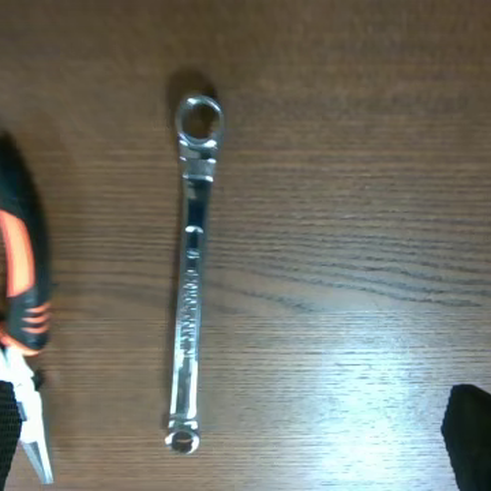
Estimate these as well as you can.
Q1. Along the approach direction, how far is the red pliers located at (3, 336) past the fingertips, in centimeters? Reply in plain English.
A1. Looking down the gripper's axis, the fingertips are behind the red pliers located at (3, 336) by 8.2cm.

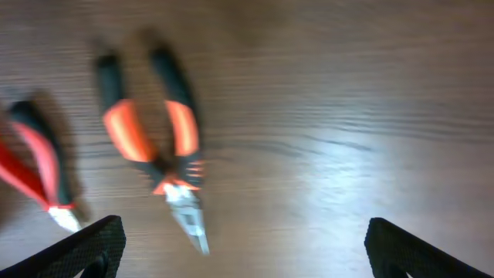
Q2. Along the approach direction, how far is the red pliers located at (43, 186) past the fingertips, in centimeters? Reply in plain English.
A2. Looking down the gripper's axis, the fingertips are behind the red pliers located at (43, 186) by 7.7cm.

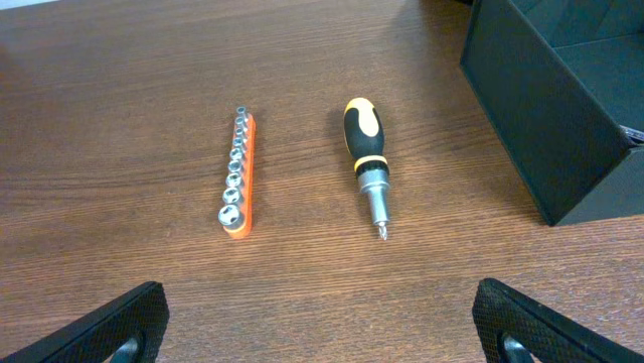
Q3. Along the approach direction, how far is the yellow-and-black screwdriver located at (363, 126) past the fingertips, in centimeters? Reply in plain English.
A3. Looking down the gripper's axis, the fingertips are behind the yellow-and-black screwdriver located at (363, 126) by 17.0cm.

